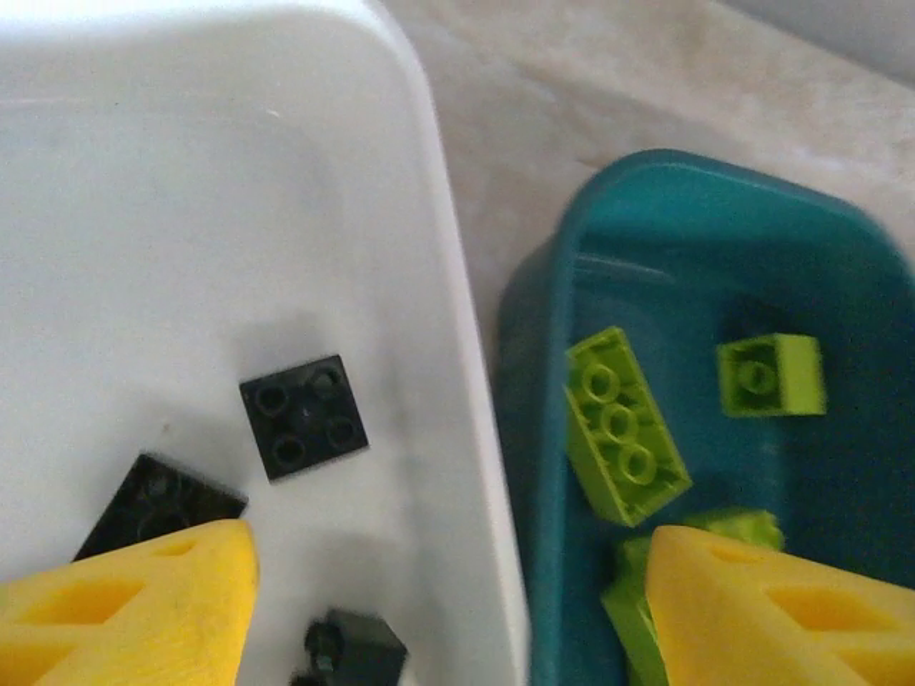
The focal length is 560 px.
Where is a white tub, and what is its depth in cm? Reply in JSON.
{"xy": [172, 186], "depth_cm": 18.3}
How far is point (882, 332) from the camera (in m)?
0.215
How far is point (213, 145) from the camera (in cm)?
18.8
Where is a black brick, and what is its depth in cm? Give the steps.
Position in the image: (303, 415)
Edge pixels: (253, 433), (353, 400)
Size in pixels = √((353 − 253)² + (433 − 400)²) = 105 px
Real size ≈ 3.1 cm
Depth = focal length × real size ÷ size in pixels = 560 × 3.1 ÷ 105 = 16.5 cm
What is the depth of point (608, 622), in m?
0.211
